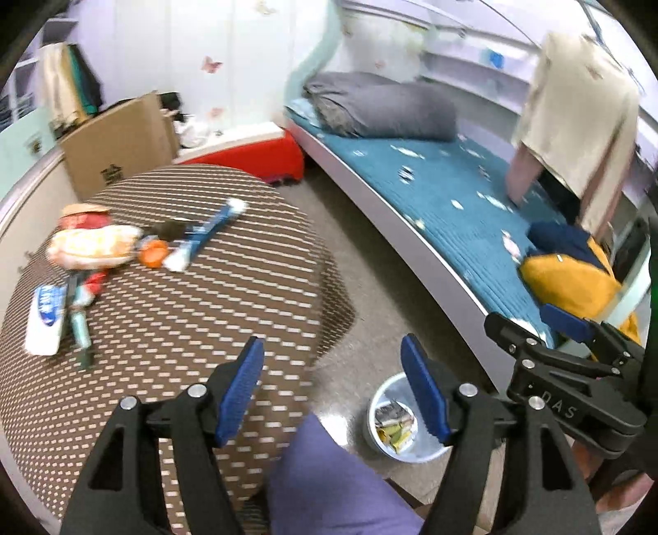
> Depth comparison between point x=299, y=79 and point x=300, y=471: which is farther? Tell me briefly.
point x=299, y=79
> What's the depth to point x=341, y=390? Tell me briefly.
80.9 cm or so.
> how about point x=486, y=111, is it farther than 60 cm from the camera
yep
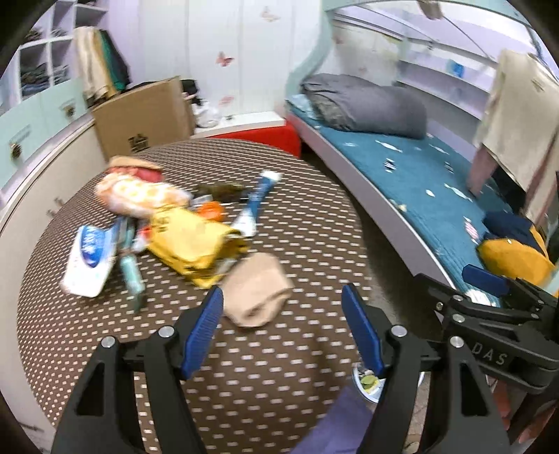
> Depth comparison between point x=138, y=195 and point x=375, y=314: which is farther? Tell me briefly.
point x=138, y=195
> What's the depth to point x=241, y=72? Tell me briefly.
126.7 cm or so.
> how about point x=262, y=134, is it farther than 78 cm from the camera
yep
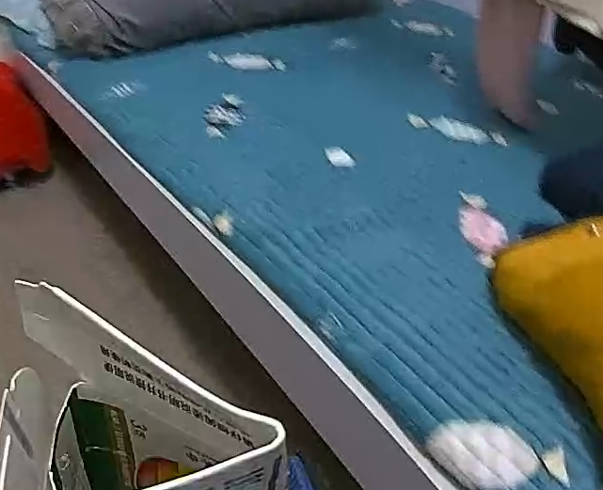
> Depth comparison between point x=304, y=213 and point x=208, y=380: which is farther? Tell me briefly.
point x=208, y=380
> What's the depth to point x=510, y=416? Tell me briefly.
49.9 cm or so.
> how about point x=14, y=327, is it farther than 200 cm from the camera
nope
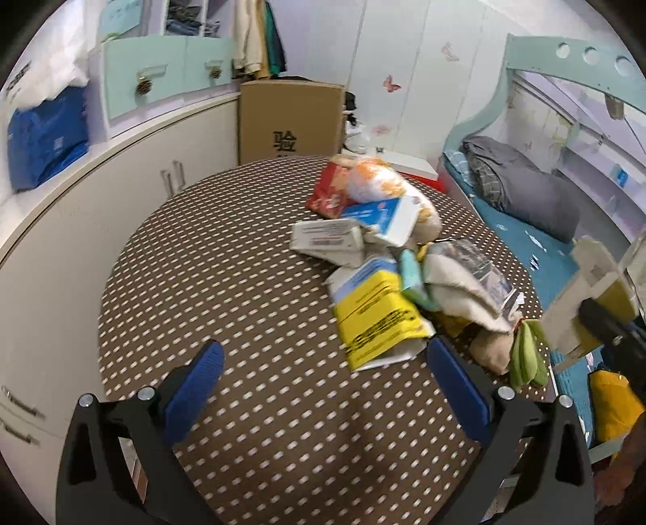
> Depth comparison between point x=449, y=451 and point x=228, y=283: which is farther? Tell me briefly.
point x=228, y=283
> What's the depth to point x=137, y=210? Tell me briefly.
49.2 cm or so.
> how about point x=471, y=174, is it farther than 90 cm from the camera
yep
